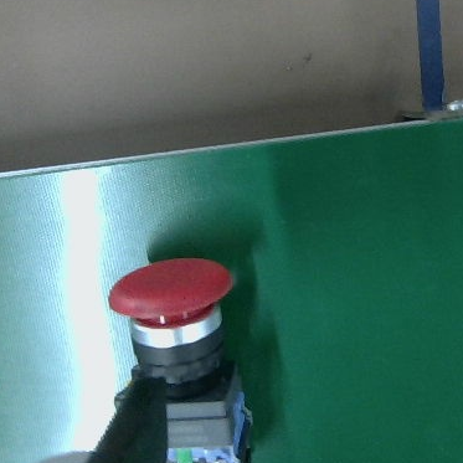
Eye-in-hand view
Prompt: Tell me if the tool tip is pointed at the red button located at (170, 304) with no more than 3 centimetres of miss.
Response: No

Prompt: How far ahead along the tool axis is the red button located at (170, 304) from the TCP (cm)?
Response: 2.2

